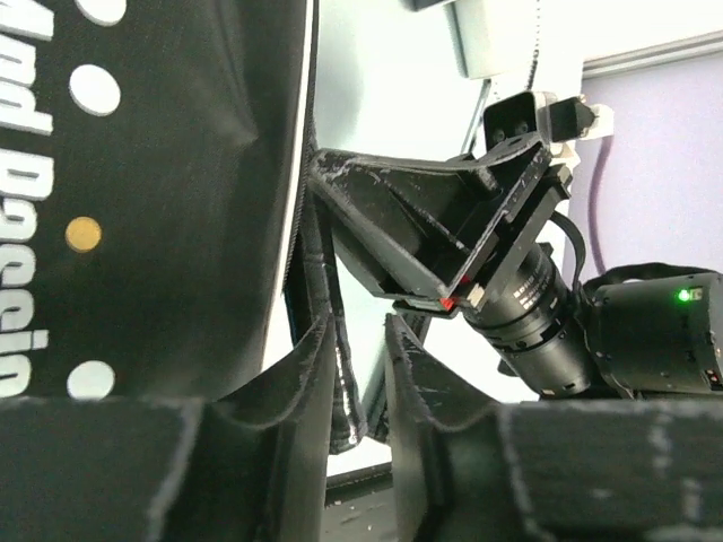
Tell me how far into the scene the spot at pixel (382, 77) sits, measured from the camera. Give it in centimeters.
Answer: 34.8
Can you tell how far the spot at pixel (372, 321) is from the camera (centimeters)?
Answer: 36.0
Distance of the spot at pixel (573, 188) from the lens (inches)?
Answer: 33.9
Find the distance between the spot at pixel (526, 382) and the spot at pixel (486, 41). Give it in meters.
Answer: 0.338
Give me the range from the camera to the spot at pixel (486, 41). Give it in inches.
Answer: 16.9
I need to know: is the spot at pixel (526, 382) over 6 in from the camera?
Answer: Yep
